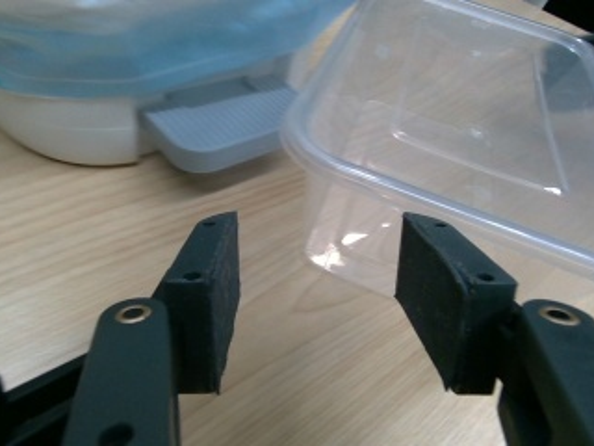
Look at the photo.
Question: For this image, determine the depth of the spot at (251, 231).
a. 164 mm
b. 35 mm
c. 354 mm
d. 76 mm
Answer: a

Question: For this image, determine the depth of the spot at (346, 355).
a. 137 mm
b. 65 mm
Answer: a

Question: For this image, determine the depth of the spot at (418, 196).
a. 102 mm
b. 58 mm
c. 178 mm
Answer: a

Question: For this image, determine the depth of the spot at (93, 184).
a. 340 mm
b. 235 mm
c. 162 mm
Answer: c

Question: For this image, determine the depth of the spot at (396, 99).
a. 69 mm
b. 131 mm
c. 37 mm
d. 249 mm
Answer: d

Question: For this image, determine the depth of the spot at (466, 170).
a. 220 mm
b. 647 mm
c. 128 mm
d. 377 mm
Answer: a

